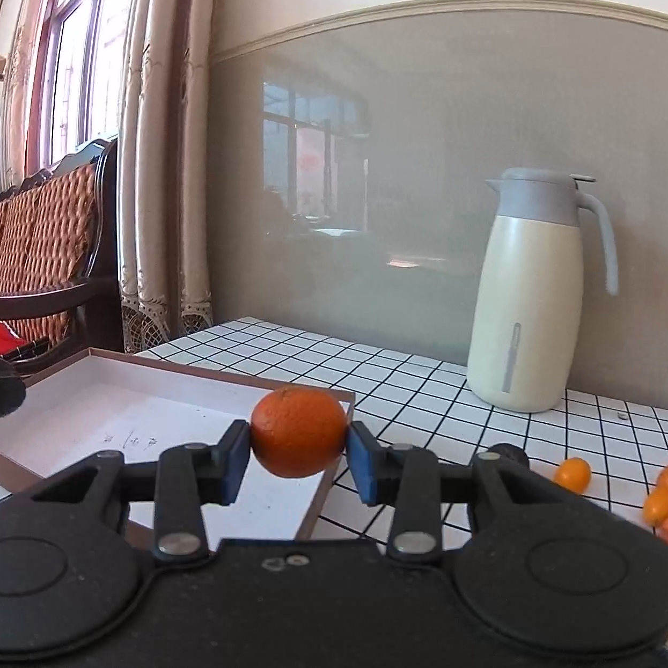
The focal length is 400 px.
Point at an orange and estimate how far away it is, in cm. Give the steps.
Position in the image: (298, 424)
Opposite edges: (251, 431), (345, 431)
Size in pixels = 345 - 251 = 94 px
True size ≈ 2.9 cm
Distance = focal length · true size / size in pixels = 400 · 2.9 / 94 = 12.3 cm
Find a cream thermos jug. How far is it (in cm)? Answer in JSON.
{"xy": [530, 288], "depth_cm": 36.9}
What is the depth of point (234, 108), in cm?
69.5
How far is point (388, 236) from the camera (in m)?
0.59
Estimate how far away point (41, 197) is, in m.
1.05
